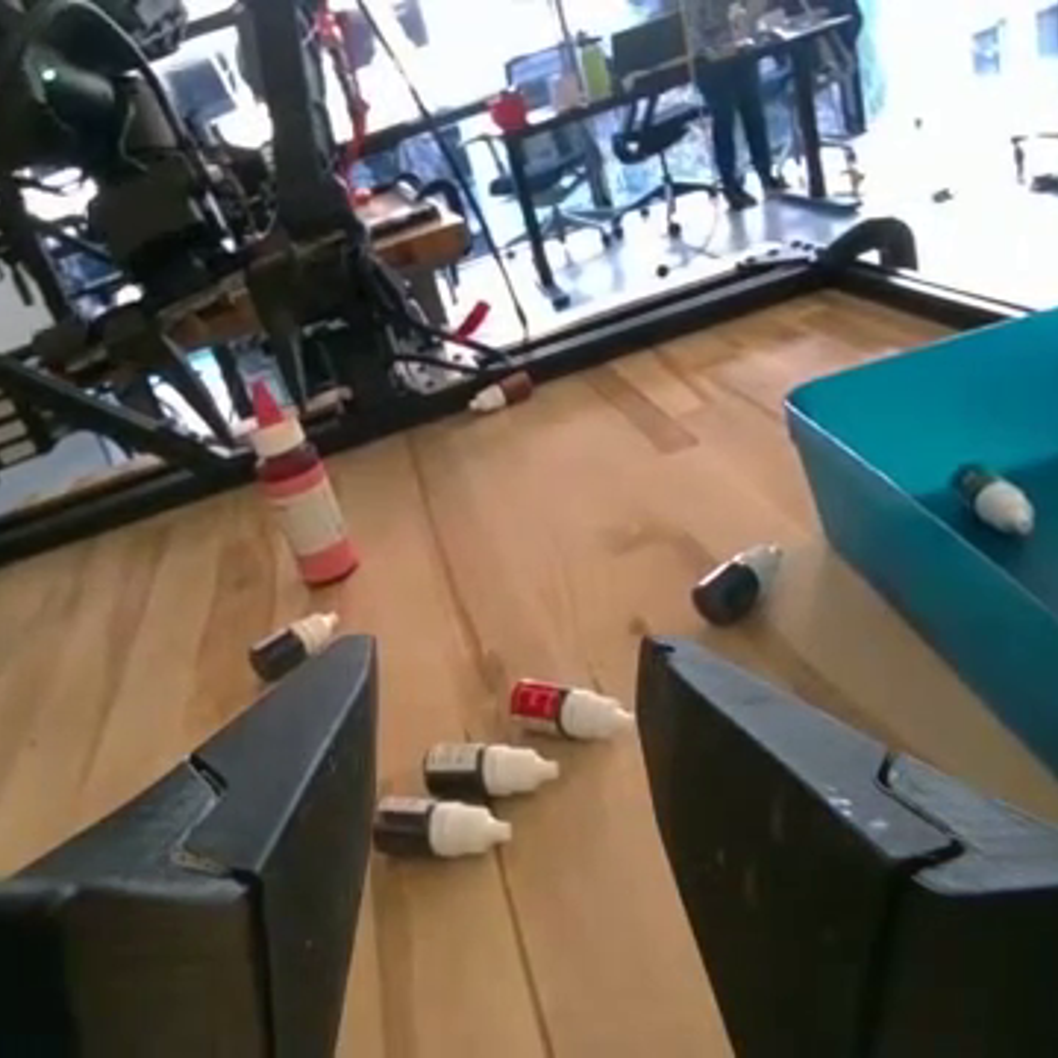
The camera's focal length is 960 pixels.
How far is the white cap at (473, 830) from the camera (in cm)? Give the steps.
True size ≈ 2.6 cm
Edge pixels: (430, 830), (509, 830)
Apparent size = 509 - 430 = 79 px
Depth = focal length · true size / apparent size = 960 · 2.6 / 79 = 31.6 cm
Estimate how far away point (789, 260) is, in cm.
78.0
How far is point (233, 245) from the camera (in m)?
0.508
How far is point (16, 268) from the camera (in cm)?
246.0
